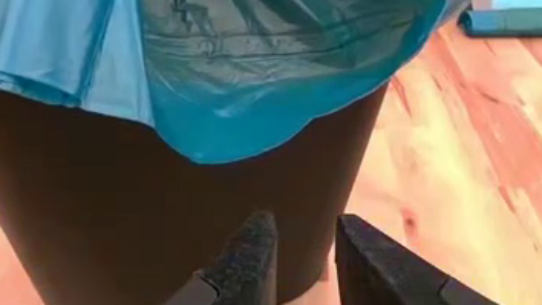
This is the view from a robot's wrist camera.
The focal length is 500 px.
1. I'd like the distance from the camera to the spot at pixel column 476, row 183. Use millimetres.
342 millimetres
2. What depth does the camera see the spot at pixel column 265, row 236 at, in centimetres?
9.2 centimetres
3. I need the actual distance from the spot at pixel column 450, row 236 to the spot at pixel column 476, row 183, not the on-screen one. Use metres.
0.062 metres
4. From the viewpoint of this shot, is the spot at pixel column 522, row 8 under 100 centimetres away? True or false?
True
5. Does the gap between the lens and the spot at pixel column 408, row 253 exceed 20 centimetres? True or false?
False
